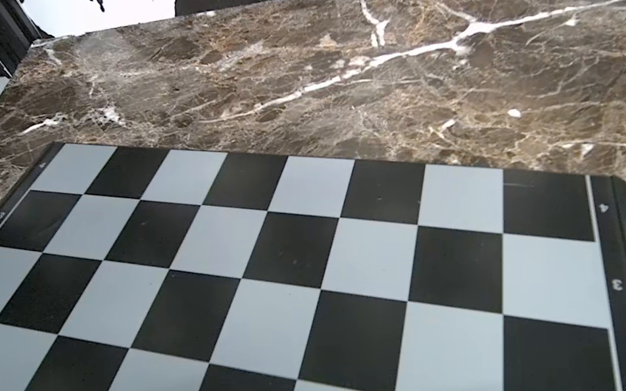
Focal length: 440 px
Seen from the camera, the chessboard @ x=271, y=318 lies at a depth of 6.1 inches.
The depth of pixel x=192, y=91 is 12.3 inches.
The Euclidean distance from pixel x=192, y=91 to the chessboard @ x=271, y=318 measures 7.9 inches.
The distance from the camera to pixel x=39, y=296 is 7.2 inches.
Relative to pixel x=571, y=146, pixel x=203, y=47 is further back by 5.1 inches.
